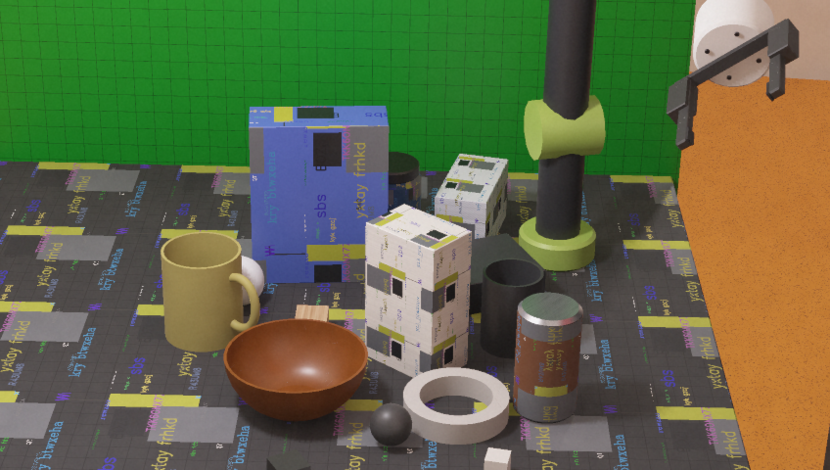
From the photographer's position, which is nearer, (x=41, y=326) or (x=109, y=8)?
(x=41, y=326)

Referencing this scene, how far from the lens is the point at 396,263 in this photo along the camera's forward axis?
1.84 meters

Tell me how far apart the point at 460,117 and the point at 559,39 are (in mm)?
353

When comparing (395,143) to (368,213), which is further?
(395,143)

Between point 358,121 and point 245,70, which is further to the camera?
point 245,70

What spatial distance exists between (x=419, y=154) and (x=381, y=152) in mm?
349

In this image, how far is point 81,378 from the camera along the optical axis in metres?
1.88

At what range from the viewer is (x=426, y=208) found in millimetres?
2256

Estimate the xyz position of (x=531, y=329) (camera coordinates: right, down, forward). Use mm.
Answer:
(117, 94, 1767)

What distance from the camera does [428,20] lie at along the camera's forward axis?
7.421 feet

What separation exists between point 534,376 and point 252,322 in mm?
325

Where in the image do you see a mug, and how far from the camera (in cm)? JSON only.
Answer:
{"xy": [205, 291], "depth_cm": 189.5}

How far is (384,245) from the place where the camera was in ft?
6.06

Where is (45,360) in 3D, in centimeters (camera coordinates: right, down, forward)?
(-39.9, 13.6, 190.7)

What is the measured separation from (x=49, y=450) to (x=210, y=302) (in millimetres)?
250

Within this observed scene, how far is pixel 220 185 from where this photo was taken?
2.30m

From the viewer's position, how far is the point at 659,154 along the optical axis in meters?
2.34

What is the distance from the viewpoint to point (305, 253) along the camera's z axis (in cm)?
205.4

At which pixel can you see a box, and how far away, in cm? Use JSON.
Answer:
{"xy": [316, 189], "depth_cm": 201.8}
